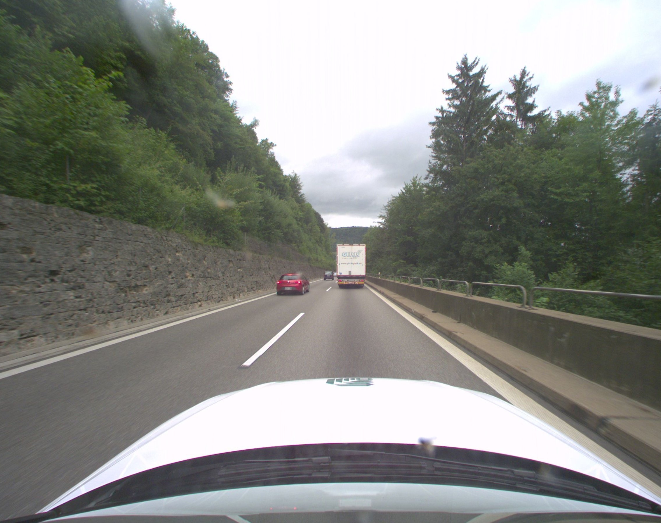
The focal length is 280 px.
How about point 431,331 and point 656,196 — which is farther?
point 656,196

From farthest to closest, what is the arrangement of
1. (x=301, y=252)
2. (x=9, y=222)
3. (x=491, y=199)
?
(x=301, y=252)
(x=491, y=199)
(x=9, y=222)

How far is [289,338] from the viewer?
659 centimetres

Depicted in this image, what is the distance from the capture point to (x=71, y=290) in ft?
23.0

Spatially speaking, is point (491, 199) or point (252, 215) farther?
point (252, 215)

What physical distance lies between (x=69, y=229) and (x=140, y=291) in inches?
101

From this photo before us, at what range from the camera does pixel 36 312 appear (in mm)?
6128

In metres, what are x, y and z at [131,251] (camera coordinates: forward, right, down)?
(9.24, -6.17, -0.29)

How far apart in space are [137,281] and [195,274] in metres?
3.45

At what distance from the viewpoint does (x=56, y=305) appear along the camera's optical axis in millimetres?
6523

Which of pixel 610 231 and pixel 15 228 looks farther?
pixel 610 231

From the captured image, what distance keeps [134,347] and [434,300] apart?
859cm

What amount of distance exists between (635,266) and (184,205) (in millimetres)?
18477

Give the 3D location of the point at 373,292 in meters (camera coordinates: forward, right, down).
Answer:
(20.59, 3.25, 2.24)

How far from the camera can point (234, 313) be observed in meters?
10.7

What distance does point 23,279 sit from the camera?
19.9ft

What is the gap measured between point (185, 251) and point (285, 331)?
7406 millimetres

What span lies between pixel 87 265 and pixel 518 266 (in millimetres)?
17140

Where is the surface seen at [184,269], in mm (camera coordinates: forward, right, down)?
(11883, -5907, 352)

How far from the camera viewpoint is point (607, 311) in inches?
446

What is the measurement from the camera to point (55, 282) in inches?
265

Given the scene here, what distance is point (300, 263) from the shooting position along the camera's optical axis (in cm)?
4148

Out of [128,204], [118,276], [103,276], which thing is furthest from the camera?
[128,204]
